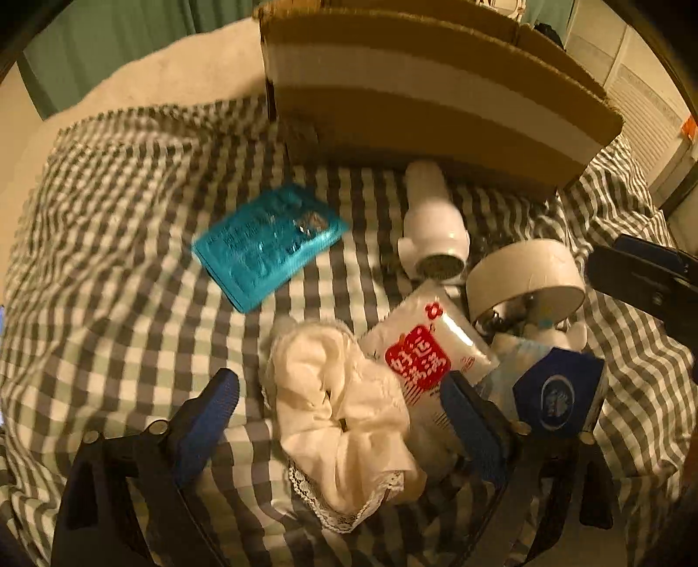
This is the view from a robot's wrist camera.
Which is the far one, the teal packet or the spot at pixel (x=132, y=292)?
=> The teal packet
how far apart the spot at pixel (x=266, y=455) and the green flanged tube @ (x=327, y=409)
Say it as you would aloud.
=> No green flanged tube in view
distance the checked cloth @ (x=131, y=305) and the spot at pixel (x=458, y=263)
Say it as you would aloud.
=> Nineteen centimetres
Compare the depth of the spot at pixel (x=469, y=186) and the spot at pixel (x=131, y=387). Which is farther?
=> The spot at pixel (x=469, y=186)
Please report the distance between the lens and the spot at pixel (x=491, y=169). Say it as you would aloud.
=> Seventeen centimetres
